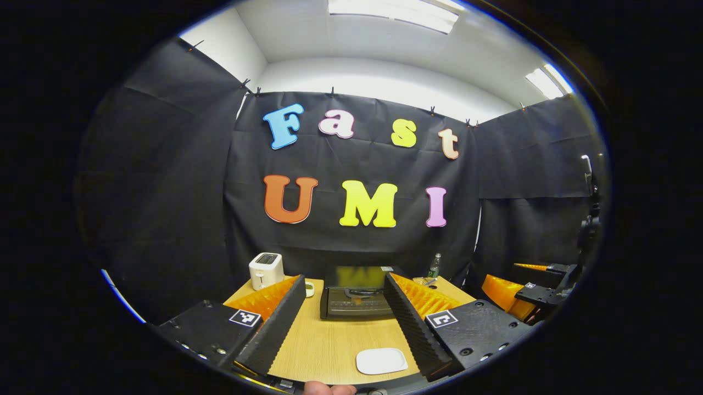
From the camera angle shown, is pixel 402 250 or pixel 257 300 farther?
pixel 402 250

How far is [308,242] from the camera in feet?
2.99

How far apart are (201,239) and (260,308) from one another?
0.84 metres

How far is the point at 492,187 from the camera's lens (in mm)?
880

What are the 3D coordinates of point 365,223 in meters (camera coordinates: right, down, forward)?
(0.086, 0.133, 0.983)

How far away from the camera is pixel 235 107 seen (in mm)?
722

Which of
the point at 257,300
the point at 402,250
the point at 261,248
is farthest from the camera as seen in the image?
the point at 402,250

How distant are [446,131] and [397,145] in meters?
0.44

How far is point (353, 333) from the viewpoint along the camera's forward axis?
0.42m

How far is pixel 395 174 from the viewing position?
1.02 m

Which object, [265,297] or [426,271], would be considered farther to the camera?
[426,271]

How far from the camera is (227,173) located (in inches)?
30.21

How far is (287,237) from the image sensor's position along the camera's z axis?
35.24 inches

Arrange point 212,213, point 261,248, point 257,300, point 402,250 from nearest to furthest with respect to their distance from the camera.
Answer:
point 257,300 < point 212,213 < point 261,248 < point 402,250

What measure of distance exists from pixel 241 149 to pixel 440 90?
160.1 cm

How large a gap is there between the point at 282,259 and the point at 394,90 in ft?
4.94

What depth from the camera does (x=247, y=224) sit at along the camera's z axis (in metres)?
0.81

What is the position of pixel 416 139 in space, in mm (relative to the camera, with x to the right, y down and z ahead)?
(439, -477, 1038)

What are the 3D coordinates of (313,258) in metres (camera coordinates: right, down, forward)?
(-0.203, 0.349, 0.906)

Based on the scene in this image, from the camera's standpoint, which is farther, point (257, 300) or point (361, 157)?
point (361, 157)

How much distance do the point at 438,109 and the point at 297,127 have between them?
1.08 meters

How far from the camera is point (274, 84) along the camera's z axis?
3.040ft

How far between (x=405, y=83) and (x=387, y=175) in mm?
938
